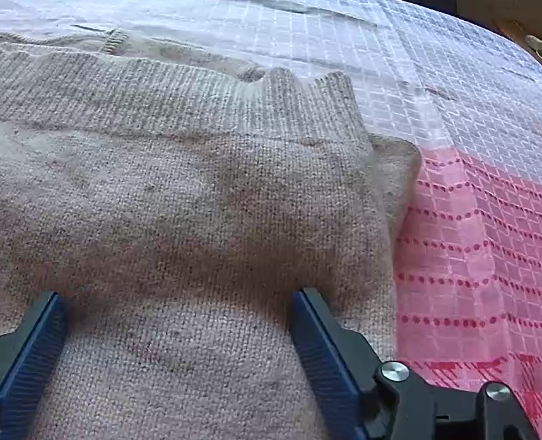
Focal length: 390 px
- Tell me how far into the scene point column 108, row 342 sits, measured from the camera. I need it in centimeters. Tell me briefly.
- The distance between the lens and point column 108, row 342 is 10.7 centimeters.
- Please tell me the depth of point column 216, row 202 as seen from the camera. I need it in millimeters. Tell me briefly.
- From where the picture was taken, point column 216, row 202 is about 135 millimeters away.
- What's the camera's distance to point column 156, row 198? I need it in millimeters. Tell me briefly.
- Point column 156, row 198 lies at roughly 131 millimeters from the camera.
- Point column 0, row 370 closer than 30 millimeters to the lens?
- Nope
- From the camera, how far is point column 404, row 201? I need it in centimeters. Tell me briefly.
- Along the camera's viewing axis, point column 404, row 201 is 17.3 centimeters out.
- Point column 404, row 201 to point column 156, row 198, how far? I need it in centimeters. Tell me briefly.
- As the crow flies, point column 404, row 201 to point column 156, row 198 is 11.0 centimeters.
